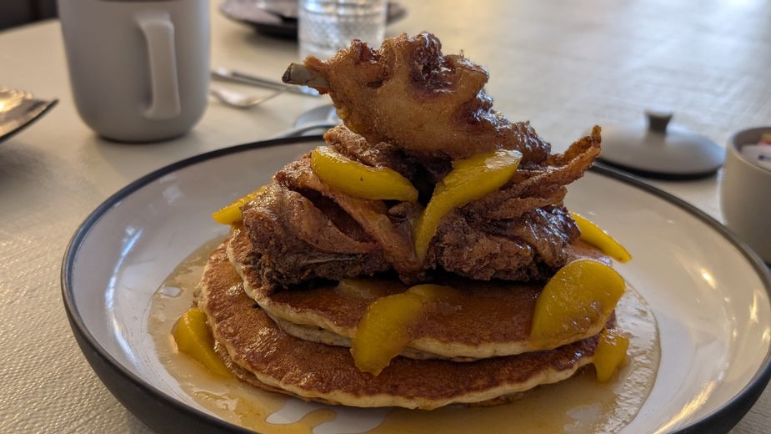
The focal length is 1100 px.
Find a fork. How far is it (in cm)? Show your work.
Location: (241, 98)
Edge pixels: (209, 93), (285, 91)
Apparent size = sqrt((285 - 209)^2 + (93 - 91)^2) = 76 px
Real size ≈ 4.5 cm
Distance = focal length * real size / apparent size = 1100 * 4.5 / 76 = 65.1 cm
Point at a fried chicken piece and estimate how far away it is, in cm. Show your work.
Location: (418, 100)
Edge pixels: (293, 65), (548, 145)
Apparent size = sqrt((548 - 293)^2 + (145 - 65)^2) = 267 px
Real size ≈ 9.7 cm
Distance = focal length * real size / apparent size = 1100 * 9.7 / 267 = 40.0 cm
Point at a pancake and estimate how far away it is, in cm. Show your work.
Location: (338, 364)
Edge pixels: (212, 330), (572, 374)
Apparent size = sqrt((572 - 212)^2 + (374 - 330)^2) = 363 px
Real size ≈ 12.8 cm
Distance = focal length * real size / apparent size = 1100 * 12.8 / 363 = 38.8 cm
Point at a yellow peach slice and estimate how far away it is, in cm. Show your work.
Location: (463, 190)
Edge pixels: (413, 234), (514, 150)
Apparent size = sqrt((514 - 413)^2 + (234 - 150)^2) = 131 px
Real size ≈ 4.7 cm
Distance = focal length * real size / apparent size = 1100 * 4.7 / 131 = 39.5 cm
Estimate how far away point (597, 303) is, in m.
0.398
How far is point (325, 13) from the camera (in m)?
0.695
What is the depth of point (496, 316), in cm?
39.2
